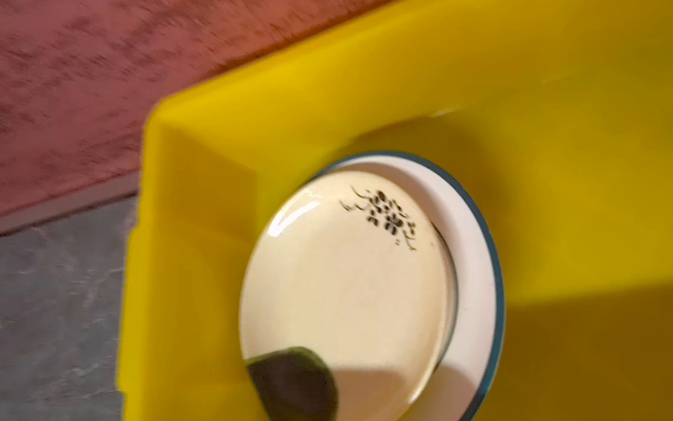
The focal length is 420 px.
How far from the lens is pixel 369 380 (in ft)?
0.818

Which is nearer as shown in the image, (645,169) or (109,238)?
(645,169)

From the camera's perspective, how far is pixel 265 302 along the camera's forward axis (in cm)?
30.1

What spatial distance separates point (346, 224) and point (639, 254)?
178mm

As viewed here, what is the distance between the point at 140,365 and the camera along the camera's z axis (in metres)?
0.246

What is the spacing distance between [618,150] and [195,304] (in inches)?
10.92

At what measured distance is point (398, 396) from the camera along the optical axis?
0.758ft

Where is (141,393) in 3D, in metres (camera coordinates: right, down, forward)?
(-0.103, 0.092, 0.242)

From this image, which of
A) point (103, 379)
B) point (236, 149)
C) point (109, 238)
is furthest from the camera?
point (109, 238)

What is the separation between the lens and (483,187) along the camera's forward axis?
0.269 meters

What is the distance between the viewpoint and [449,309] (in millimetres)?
230

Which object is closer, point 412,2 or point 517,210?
point 412,2

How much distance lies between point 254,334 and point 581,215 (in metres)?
0.223

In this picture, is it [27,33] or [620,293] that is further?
[27,33]

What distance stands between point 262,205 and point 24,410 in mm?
308

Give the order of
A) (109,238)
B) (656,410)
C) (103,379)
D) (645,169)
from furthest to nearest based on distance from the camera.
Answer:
1. (109,238)
2. (103,379)
3. (645,169)
4. (656,410)

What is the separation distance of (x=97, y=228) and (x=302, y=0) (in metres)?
0.320

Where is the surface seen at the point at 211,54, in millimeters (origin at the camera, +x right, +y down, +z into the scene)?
(-85, -102, 313)

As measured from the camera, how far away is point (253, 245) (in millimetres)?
342

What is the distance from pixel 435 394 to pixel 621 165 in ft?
0.543

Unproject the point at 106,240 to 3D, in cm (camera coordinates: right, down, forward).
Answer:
(-22.2, 2.8, 44.9)

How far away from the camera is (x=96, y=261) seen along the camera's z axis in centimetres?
44.7

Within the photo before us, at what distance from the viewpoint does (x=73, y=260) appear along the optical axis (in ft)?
1.524
